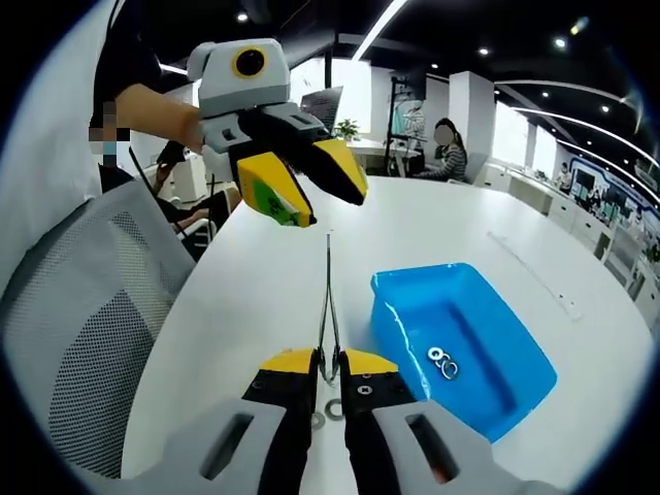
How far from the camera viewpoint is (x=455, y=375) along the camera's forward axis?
0.481 ft

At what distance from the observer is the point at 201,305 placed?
21.4cm

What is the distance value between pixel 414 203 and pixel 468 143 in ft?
13.253

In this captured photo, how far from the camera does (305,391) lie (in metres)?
0.068

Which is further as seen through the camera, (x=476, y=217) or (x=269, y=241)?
(x=476, y=217)

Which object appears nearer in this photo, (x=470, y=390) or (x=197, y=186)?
(x=470, y=390)

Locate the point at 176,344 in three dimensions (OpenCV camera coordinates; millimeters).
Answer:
(-154, 93, 164)

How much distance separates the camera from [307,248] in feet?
1.076

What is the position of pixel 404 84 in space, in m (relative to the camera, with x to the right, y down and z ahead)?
(0.653, -1.485, 1.421)

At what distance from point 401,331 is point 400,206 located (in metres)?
0.413

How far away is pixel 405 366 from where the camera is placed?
0.134 metres

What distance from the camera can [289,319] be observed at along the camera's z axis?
0.211 m

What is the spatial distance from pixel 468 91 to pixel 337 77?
255.0 centimetres

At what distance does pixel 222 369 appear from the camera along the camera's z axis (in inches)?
6.03

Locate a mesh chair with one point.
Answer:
(84, 341)

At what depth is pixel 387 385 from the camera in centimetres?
7.3

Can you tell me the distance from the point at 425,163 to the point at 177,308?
2.740 meters

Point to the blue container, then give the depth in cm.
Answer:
(464, 341), 17.7 cm

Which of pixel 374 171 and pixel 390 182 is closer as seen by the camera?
pixel 390 182
